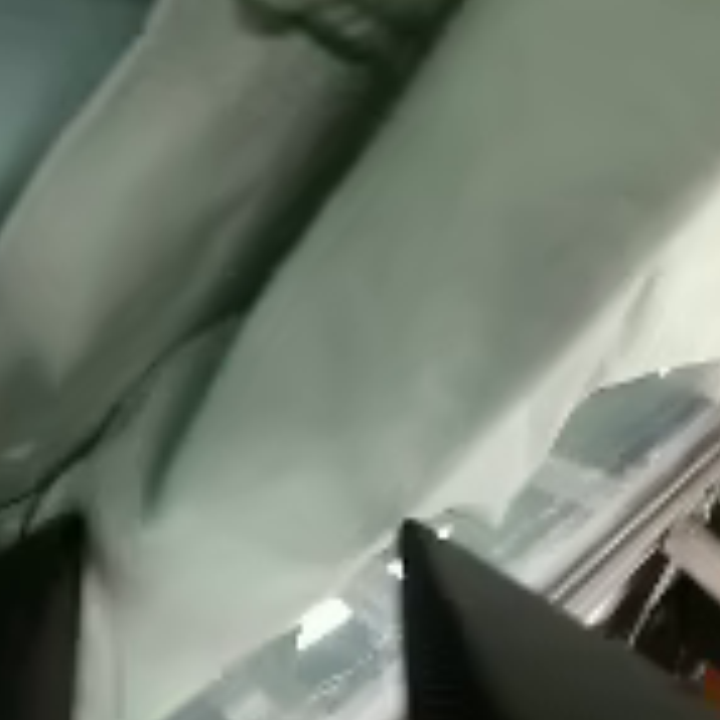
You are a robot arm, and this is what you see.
Find the distance between the spot at (22, 329) and the camera. -> about 17.2 cm
Estimate the distance that separates the spot at (22, 329) and the spot at (108, 264). -> about 1.7 cm
Would you say the spot at (153, 188) sits under 10 cm away from the camera? -> no
Tell me how far into the scene the spot at (108, 264) sits, measured from the camera. -> about 18.0 cm
Identify whichever of the spot at (88, 380) and the spot at (148, 7) lies farther from the camera. -> the spot at (88, 380)
Give me the depth of the spot at (118, 27). -> about 16.0 cm
